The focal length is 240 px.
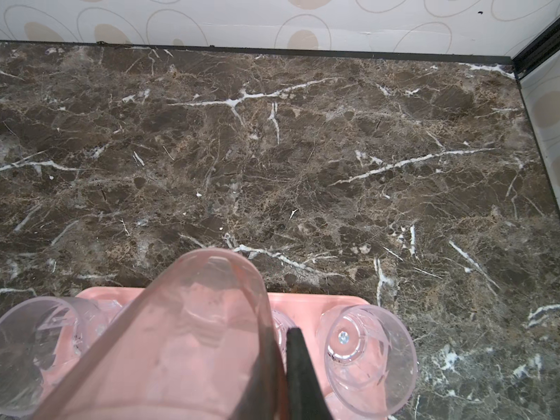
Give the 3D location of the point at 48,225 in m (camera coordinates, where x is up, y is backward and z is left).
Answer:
(-0.019, -0.315, 0.309)

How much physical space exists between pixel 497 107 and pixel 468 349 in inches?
14.48

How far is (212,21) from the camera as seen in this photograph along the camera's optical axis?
392 mm

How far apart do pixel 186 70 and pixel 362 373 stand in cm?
47.4

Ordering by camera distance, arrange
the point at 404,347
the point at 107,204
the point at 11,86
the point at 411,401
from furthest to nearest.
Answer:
the point at 11,86
the point at 107,204
the point at 411,401
the point at 404,347

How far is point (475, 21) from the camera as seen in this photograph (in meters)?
0.39

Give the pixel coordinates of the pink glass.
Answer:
[182,345]

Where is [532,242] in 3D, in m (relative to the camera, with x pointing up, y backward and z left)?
(-0.043, -0.340, -0.366)

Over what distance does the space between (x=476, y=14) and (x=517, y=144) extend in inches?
8.28

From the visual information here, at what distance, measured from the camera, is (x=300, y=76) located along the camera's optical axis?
0.39 metres

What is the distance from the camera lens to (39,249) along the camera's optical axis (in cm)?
30.8

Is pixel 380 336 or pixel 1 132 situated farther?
pixel 1 132

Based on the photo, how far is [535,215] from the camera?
0.35m

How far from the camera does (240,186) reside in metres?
0.34

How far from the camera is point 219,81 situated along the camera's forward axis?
0.38 metres

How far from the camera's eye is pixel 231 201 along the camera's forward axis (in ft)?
1.10

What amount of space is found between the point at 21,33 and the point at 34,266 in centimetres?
38.3

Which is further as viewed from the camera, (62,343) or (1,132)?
(1,132)
